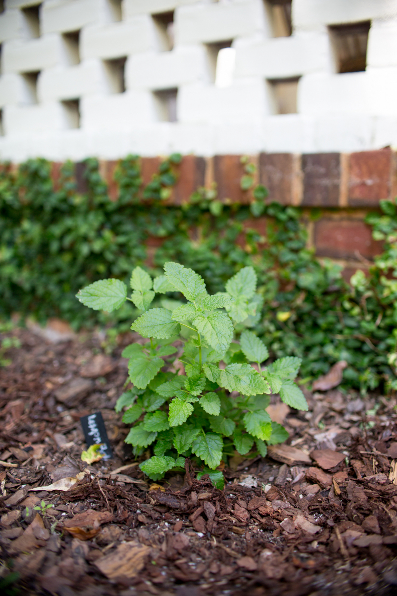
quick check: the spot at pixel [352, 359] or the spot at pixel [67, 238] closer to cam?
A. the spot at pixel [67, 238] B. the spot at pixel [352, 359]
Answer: B
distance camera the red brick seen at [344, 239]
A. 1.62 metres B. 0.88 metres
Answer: A
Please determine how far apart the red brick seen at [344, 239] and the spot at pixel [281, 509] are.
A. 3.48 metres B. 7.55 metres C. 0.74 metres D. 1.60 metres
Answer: C
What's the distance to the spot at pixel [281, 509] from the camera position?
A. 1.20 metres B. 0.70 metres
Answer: A
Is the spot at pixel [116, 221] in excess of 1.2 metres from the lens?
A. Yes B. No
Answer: A
